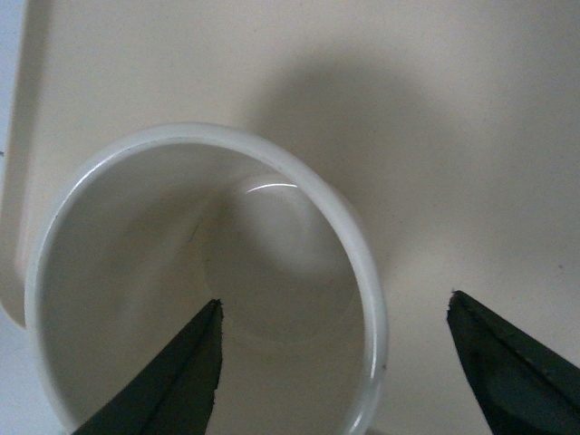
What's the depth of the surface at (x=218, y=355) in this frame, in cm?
9.1 cm

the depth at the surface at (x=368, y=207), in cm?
15.4 cm

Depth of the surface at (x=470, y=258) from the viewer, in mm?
146 mm

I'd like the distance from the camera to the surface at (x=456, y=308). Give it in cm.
9.3 cm

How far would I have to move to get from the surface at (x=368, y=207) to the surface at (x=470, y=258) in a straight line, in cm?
4.6 cm

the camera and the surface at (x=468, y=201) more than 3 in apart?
yes

